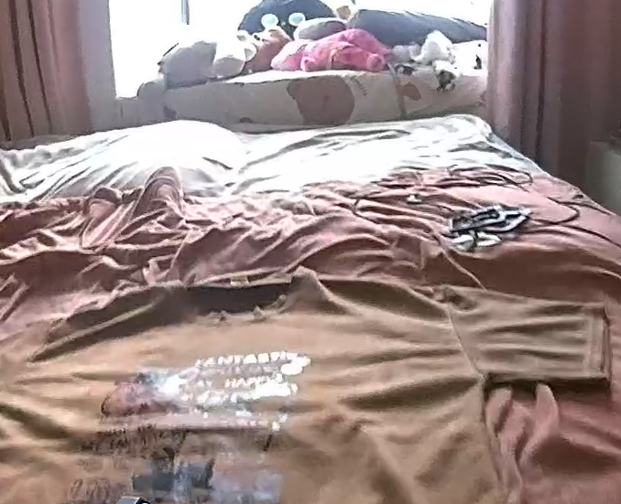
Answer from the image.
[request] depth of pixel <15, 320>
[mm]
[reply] 663
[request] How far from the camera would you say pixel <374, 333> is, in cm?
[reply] 55.9
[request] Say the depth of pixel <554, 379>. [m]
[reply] 0.444
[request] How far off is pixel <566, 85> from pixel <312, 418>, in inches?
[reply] 63.9
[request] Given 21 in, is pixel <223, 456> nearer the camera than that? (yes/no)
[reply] yes
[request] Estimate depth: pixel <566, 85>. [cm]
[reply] 167.2
